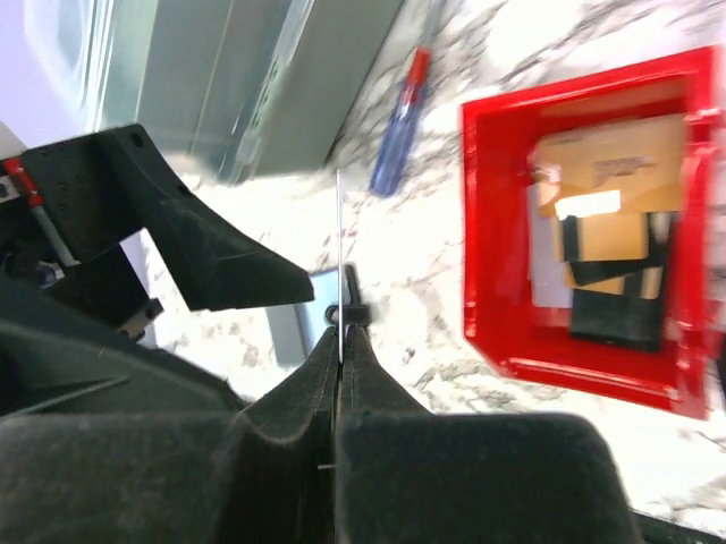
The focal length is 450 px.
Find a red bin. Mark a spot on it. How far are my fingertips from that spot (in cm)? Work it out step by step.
Where the fingertips would meet: at (349, 333), depth ≈ 14.9 cm
Red bin: at (525, 340), depth ≈ 30.6 cm
Ahead = object depth - fingertip depth = 30.6 - 14.9 = 15.7 cm
Right of the fingertips ≈ 11.5 cm
Down from the fingertips ≈ 2.6 cm
Total distance = √(ahead² + right² + down²) = √(15.7² + 11.5² + 2.6²) = 19.6 cm
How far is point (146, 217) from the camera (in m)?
0.218
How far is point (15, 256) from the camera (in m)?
0.178
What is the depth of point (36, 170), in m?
0.177
